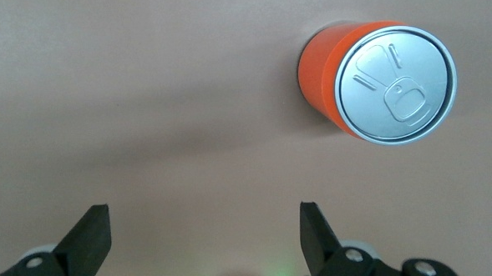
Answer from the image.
Measured at the fingertips, my distance to the orange can at (379, 77) is 349 mm.
